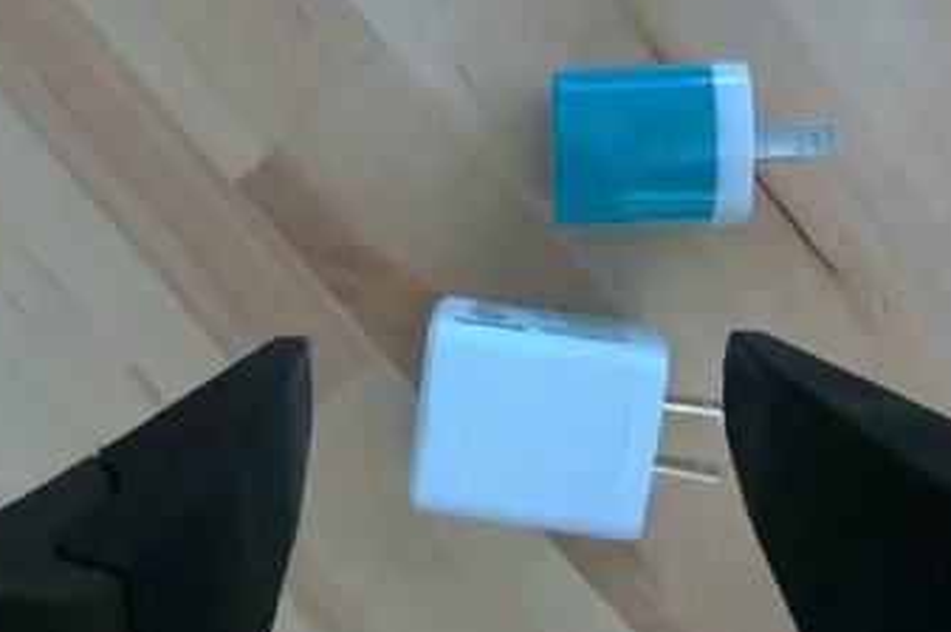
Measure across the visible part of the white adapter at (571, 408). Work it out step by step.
Real span ~ 4.0 cm
Edge pixels: (555, 528), (584, 318)
Span in pixels = sqrt((584 - 555)**2 + (528 - 318)**2) = 212 px
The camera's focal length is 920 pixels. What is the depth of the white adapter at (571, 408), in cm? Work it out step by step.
Distance from the camera = focal length * real span / span in pixels = 920 * 4.0 / 212 = 17.4 cm
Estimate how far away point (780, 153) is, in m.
0.185
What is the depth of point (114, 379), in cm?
20.6
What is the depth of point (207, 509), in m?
0.072
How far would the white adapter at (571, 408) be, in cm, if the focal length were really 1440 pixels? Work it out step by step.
Distance from the camera = focal length * real span / span in pixels = 1440 * 4.0 / 212 = 27.2 cm
